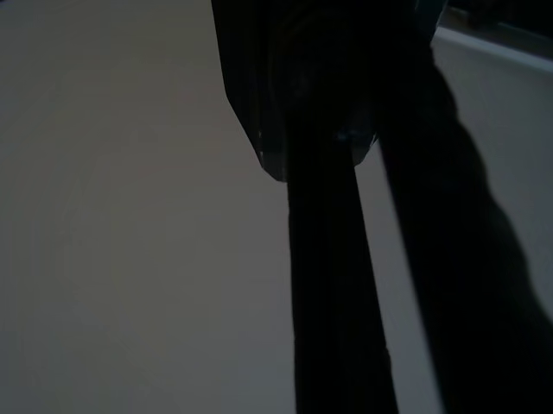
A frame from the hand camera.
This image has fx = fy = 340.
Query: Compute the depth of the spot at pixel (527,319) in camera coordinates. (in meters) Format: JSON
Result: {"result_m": 0.038}
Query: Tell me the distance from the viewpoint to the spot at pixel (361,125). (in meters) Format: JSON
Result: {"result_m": 0.063}
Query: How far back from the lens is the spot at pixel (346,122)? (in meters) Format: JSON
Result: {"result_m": 0.063}
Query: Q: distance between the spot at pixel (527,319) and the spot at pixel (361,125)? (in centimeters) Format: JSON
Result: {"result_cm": 4.0}
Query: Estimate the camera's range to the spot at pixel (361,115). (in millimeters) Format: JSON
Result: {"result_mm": 63}
